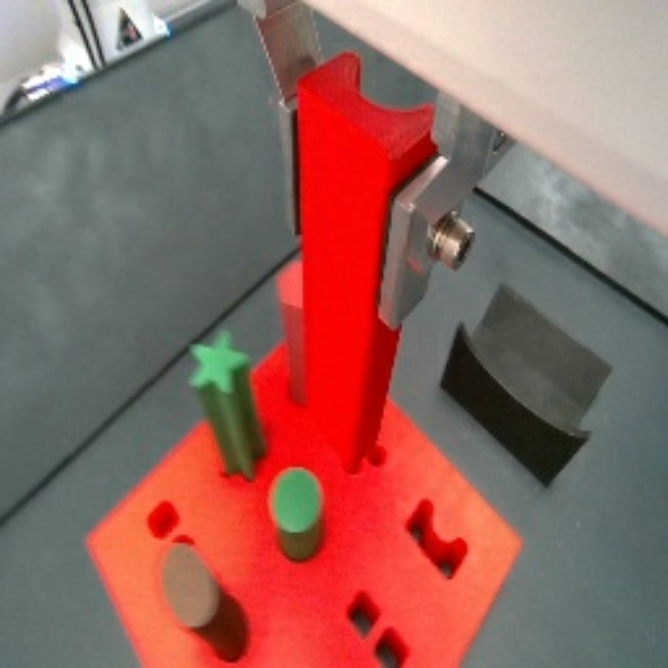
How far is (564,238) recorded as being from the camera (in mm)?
495

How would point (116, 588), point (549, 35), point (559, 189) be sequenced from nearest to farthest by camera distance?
point (549, 35) → point (116, 588) → point (559, 189)

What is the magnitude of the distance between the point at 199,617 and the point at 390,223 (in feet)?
0.527

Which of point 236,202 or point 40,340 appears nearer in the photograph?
point 40,340

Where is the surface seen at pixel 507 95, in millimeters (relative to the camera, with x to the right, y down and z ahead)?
(31, -31, 69)

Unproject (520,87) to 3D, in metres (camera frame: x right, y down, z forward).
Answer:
(0.032, -0.031, 0.067)

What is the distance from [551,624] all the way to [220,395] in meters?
0.292

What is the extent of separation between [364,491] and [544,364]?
0.745 feet

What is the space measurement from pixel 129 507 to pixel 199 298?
0.181m

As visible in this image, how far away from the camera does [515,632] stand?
31.8cm

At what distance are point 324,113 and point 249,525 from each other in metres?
0.249

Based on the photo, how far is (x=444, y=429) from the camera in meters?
0.397

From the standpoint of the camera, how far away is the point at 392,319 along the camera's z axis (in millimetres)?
142

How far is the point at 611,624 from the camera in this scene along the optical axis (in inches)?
12.63

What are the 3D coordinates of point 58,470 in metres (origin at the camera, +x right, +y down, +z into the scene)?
(-0.250, 0.094, 0.379)

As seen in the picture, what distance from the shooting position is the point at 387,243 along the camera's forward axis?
5.10 inches

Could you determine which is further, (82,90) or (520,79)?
(82,90)

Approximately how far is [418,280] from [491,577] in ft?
0.741

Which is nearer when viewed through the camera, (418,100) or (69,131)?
(69,131)

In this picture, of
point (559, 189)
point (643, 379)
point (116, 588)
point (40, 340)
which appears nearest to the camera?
point (116, 588)

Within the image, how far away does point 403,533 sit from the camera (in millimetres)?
304

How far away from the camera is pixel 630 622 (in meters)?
0.322

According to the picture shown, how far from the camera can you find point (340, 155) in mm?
125
